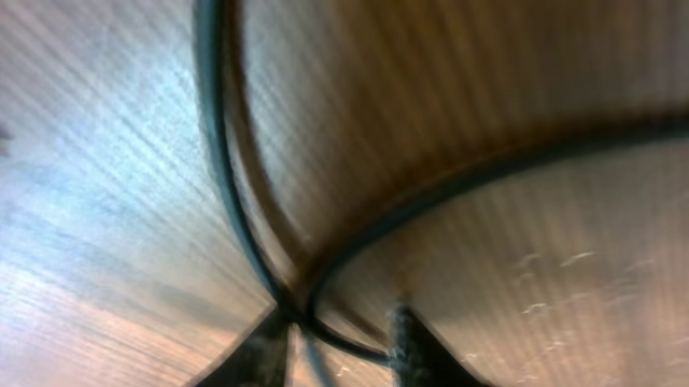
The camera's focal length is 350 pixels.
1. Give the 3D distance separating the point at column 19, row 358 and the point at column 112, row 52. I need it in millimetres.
Roughly 135 mm.
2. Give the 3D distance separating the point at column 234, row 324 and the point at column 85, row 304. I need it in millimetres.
Roughly 43 mm.
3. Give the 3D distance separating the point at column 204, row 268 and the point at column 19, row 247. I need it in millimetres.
Roughly 46 mm.
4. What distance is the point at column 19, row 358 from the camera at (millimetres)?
Roughly 125 mm.
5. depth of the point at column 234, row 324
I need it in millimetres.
Roughly 102 mm.
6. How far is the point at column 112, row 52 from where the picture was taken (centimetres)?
Roughly 5 cm.
